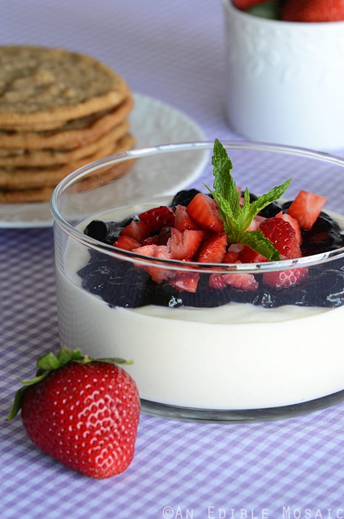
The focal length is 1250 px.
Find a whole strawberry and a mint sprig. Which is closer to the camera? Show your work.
Whole strawberry: pixel (82, 412), depth ≈ 40.2 cm
Mint sprig: pixel (244, 210), depth ≈ 44.4 cm
Depths: 40.2 < 44.4
Closer to the camera: whole strawberry
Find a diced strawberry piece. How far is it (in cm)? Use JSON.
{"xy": [233, 280], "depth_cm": 41.5}
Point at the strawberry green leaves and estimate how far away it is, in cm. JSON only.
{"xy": [54, 365], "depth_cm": 41.4}
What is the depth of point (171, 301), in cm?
42.1
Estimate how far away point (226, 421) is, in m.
0.45
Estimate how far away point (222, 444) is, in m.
0.43
